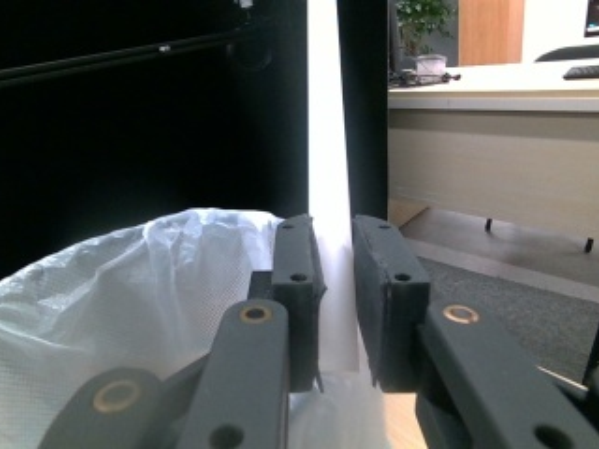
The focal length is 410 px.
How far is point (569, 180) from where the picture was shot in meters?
1.384

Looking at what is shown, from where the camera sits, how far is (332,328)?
0.309 ft

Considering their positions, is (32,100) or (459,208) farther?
(459,208)

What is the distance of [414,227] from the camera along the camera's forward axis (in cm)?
219.8

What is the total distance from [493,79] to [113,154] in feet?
4.783

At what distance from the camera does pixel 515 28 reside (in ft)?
12.301

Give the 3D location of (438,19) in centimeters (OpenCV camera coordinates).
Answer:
(145.5, -213.8, 422.5)

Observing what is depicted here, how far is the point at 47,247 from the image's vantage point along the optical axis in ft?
3.786

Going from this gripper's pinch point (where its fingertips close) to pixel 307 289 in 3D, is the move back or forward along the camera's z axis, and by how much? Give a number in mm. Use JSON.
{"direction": "back", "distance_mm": 35}

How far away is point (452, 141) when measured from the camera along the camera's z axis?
64.01 inches

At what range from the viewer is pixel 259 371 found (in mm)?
58

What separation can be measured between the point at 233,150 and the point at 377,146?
1.775ft

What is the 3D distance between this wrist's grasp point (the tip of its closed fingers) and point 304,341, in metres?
0.037

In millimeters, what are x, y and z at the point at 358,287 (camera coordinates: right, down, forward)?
(14, 15, 95)

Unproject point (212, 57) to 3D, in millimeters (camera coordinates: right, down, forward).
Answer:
(-303, -584, 1412)

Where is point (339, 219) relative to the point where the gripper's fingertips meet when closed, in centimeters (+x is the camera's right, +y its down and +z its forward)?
(0.3, -0.8, 0.3)

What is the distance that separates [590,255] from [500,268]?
373 millimetres

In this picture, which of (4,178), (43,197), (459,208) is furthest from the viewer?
(459,208)

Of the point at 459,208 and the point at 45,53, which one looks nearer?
the point at 45,53

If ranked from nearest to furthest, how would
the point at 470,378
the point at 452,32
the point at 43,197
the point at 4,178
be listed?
1. the point at 470,378
2. the point at 4,178
3. the point at 43,197
4. the point at 452,32

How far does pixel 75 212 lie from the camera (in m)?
1.186

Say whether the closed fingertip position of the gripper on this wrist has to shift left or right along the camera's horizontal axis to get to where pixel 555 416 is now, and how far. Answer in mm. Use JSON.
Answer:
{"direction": "right", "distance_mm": 23}

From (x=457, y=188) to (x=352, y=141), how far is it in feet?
1.801

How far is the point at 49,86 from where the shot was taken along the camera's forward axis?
1075mm

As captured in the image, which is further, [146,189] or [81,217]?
[146,189]

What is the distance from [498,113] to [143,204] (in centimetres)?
127.8

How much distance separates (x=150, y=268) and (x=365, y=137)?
1.228m
